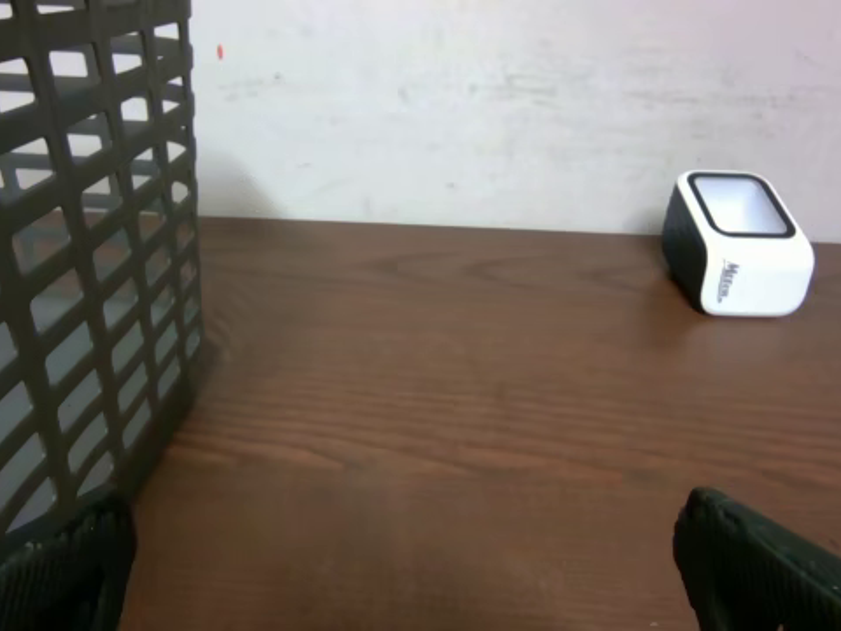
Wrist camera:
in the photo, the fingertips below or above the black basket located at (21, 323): below
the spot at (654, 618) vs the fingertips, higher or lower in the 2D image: lower
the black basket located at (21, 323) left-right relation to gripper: left
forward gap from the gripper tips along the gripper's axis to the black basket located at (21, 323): 0.096 meters
